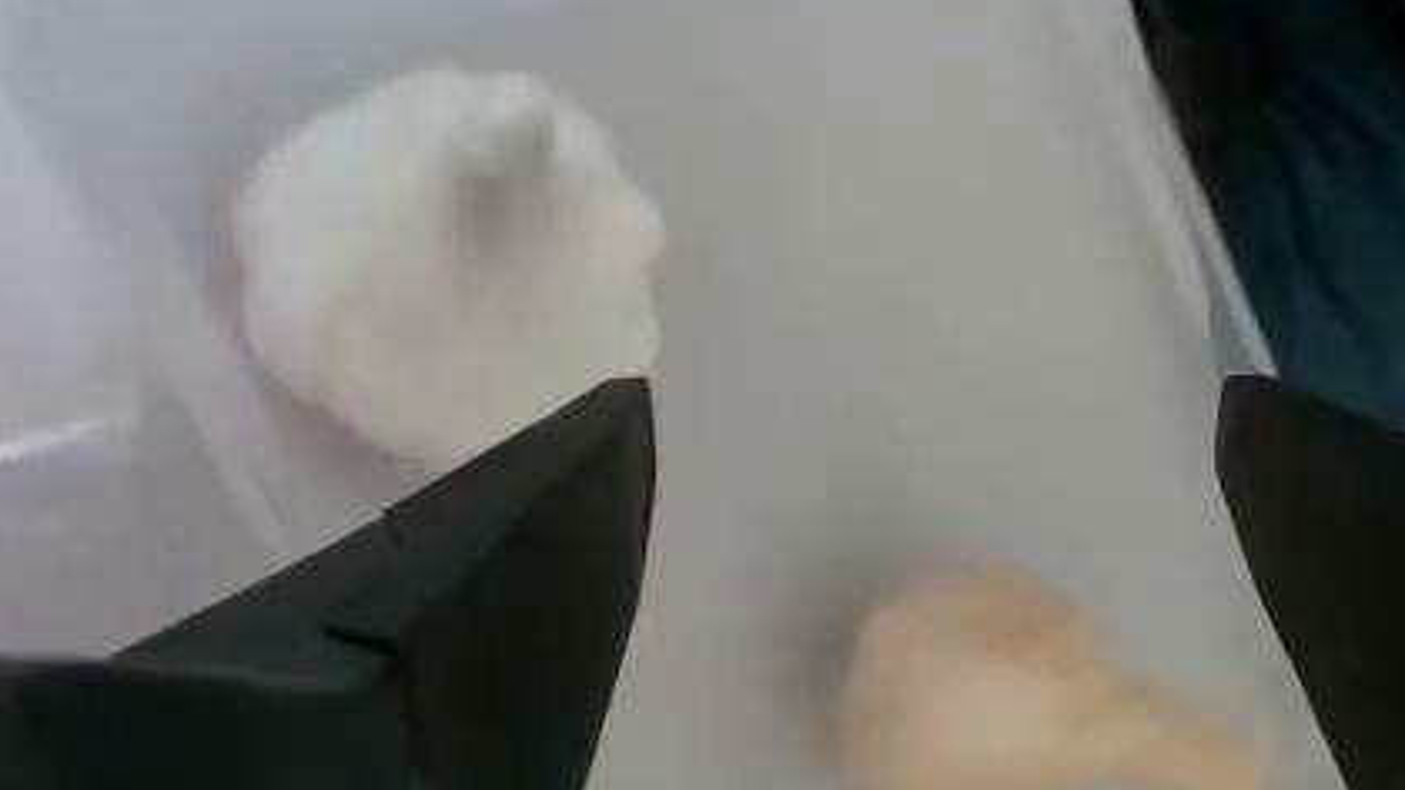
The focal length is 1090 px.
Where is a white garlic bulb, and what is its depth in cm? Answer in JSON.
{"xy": [443, 296], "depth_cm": 16.7}
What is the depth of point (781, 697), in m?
0.193
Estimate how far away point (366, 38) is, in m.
0.174
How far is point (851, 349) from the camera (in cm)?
21.0
